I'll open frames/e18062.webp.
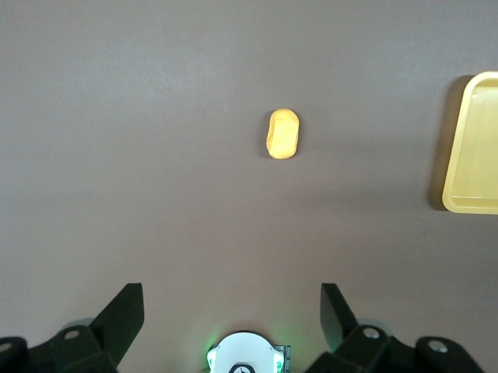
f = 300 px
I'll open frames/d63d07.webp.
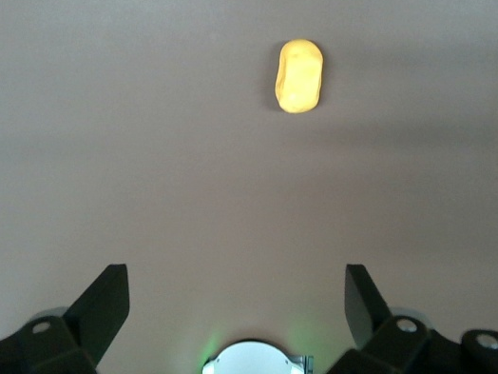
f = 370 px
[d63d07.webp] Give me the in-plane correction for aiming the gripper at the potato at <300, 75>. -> right 6.0 cm, up 12.7 cm
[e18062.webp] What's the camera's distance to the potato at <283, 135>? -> 54.7 cm
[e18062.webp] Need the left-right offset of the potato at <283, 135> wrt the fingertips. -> right 6.8 cm
